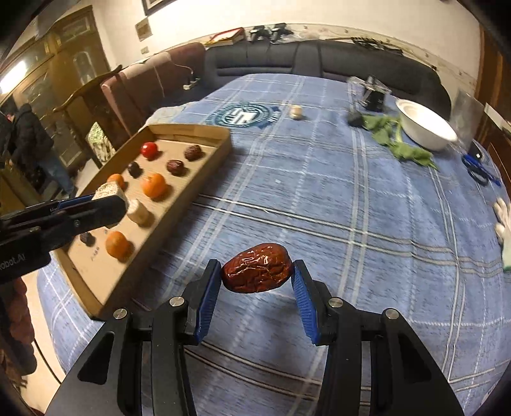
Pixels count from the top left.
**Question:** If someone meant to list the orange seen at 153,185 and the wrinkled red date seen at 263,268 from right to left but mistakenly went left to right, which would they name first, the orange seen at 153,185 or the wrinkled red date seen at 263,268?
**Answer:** the orange

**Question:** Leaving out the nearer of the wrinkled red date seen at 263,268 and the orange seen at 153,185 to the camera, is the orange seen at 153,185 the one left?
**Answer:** yes

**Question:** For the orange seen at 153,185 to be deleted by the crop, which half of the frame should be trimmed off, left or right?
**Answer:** left

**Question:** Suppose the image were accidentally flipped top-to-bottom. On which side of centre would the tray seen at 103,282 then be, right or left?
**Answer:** left

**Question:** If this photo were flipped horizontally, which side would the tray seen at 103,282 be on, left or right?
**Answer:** right

